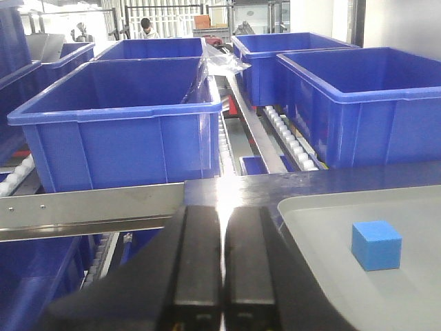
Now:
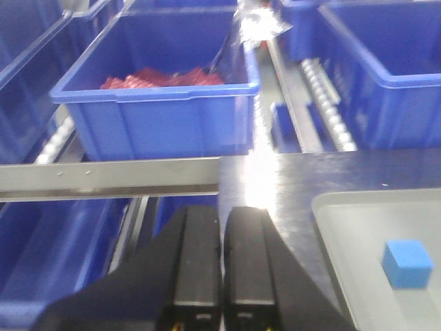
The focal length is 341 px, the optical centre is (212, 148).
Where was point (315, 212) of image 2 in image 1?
[283, 215]
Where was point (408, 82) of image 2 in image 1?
[359, 96]
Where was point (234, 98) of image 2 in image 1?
[197, 116]
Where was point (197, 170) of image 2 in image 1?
[162, 198]
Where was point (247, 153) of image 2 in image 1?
[212, 177]
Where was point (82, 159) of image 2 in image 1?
[37, 191]
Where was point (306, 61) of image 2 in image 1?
[269, 107]
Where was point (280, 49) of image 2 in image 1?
[244, 97]
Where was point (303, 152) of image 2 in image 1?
[268, 173]
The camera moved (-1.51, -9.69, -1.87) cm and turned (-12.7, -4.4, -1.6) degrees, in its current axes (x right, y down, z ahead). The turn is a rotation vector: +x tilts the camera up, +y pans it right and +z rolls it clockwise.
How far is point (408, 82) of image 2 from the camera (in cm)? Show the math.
Same point in image 1: (359, 96)
Lens distortion: small
Corrected for the turn = (359, 96) rotated by (12.7, 4.4, 1.6) degrees = (404, 16)
Shift in y = 16 - 82 = -66 px
Pixels from centre = 16 - 148 = -132 px
Depth = (focal length * move down - pixels from centre * move ahead) / shift = (341 * (-9.69) - (-132) * (-1.87)) / (-66) = (-3304.29 - 246.84) / (-66) = -3551.13 / (-66) = 53.8 cm
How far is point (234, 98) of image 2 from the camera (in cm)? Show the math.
Same point in image 1: (197, 116)
Lens distortion: small
Corrected for the turn = (197, 116) rotated by (12.7, 4.4, 1.6) degrees = (225, 37)
Shift in y = 37 - 98 = -61 px
Pixels from centre = 37 - 148 = -111 px
Depth = (focal length * move down - pixels from centre * move ahead) / shift = (341 * (-9.69) - (-111) * (-1.87)) / (-61) = (-3304.29 - 207.57) / (-61) = -3511.86 / (-61) = 57.6 cm
